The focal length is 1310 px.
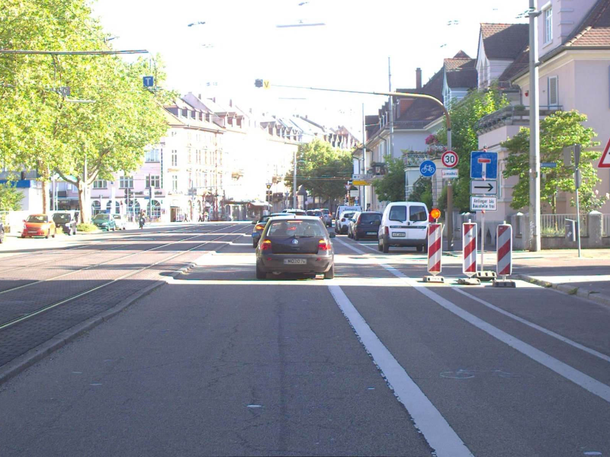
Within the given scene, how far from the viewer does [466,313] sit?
19.9 m

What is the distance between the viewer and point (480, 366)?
42.8 feet

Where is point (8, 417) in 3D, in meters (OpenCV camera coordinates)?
(-2.18, 1.38, 9.60)

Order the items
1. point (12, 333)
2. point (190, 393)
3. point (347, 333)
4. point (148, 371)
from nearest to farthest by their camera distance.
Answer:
point (190, 393) → point (148, 371) → point (12, 333) → point (347, 333)

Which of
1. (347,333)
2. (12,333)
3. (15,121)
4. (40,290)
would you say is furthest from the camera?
(15,121)

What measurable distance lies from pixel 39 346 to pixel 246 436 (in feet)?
17.7

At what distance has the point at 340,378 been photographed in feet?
39.1

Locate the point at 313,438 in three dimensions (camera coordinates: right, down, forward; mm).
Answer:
(56, 1388, 8677)

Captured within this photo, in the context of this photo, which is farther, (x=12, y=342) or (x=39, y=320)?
(x=39, y=320)

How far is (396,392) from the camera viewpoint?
1105 centimetres

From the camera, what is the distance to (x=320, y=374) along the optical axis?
40.1 feet

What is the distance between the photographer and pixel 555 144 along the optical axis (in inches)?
1741

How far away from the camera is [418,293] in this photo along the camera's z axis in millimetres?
24271

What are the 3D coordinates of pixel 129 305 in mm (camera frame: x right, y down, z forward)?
(-2650, 1154, 19685)

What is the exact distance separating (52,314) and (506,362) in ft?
22.6

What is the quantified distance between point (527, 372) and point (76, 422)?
5015 mm

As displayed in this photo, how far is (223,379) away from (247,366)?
3.34 ft

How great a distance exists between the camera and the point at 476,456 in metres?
8.11

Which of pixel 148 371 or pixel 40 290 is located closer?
pixel 148 371

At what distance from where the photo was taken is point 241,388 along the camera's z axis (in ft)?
36.7

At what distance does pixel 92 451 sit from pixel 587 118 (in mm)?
37859

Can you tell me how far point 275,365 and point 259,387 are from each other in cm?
165

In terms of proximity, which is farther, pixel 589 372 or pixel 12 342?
pixel 12 342
